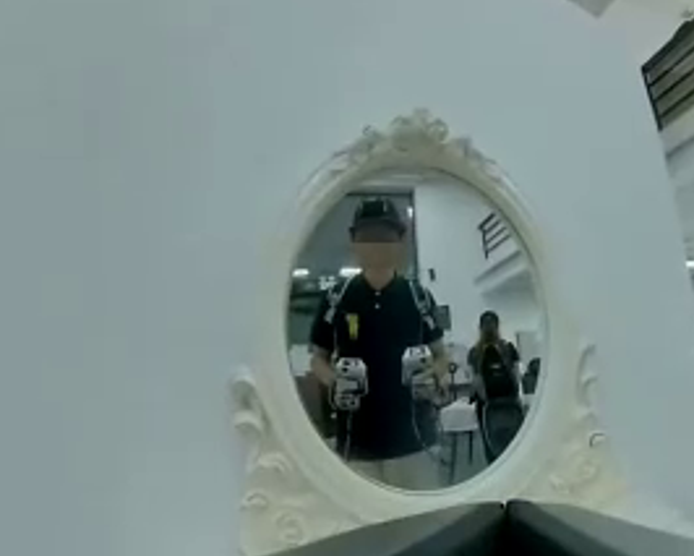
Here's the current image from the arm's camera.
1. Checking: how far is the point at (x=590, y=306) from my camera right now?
The camera sees the point at (x=590, y=306) at a depth of 26.4 inches.
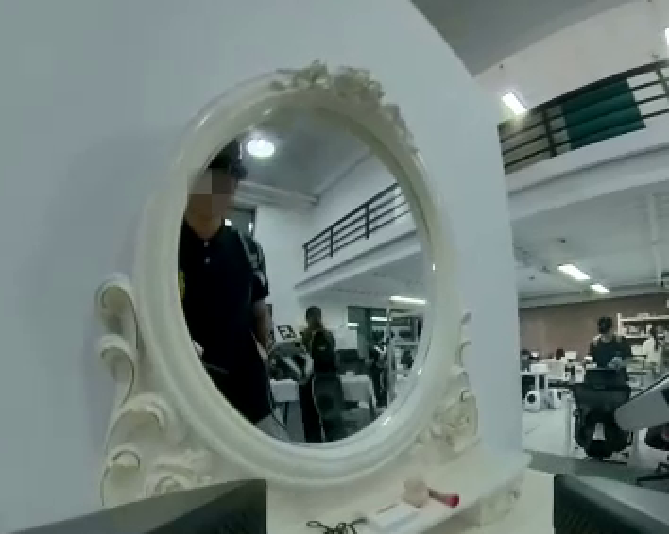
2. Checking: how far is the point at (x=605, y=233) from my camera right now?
The camera sees the point at (x=605, y=233) at a depth of 105.7 inches.
